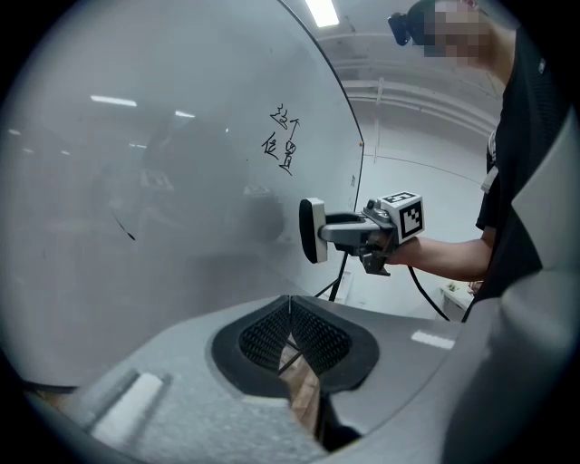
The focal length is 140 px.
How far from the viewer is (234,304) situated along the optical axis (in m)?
0.230

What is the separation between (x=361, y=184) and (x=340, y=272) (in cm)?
129.2

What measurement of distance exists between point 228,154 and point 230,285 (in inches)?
8.33

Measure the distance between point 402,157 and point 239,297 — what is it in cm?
224.8

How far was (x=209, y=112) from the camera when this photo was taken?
0.438 ft

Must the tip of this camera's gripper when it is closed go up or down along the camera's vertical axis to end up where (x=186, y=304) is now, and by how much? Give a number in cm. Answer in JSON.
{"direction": "down", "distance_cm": 5.7}

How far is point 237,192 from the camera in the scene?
0.199 metres

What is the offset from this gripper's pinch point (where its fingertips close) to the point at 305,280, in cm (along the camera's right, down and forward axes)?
(4.3, 12.1, 34.5)

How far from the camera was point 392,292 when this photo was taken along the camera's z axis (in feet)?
4.410

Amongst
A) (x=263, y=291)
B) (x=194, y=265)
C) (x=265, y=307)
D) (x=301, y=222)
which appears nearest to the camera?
(x=265, y=307)

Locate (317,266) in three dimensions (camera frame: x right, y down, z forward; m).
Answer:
(0.104, 0.143, 0.516)

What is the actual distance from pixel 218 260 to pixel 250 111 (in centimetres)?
24.6

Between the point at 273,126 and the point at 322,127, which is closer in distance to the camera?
the point at 273,126

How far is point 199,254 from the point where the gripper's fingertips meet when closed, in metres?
0.150

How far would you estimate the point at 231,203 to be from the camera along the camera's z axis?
195 mm

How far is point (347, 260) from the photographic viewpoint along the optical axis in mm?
1401

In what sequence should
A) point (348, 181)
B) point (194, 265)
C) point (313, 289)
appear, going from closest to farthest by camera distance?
1. point (194, 265)
2. point (313, 289)
3. point (348, 181)

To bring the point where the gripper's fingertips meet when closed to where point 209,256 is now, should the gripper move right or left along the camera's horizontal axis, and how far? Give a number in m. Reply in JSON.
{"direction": "left", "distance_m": 0.128}

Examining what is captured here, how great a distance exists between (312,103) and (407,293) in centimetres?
200.0

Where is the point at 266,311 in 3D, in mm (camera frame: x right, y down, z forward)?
(-16, 54, 83)

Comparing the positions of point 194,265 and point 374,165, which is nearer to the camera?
point 194,265

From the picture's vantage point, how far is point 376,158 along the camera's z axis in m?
1.529

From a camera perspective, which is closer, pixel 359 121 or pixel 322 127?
pixel 322 127

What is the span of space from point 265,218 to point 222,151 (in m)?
0.136

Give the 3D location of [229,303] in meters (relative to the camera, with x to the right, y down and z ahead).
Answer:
(-0.112, 0.134, 0.222)

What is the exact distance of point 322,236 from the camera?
0.217 m

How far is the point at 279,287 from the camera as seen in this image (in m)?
0.337
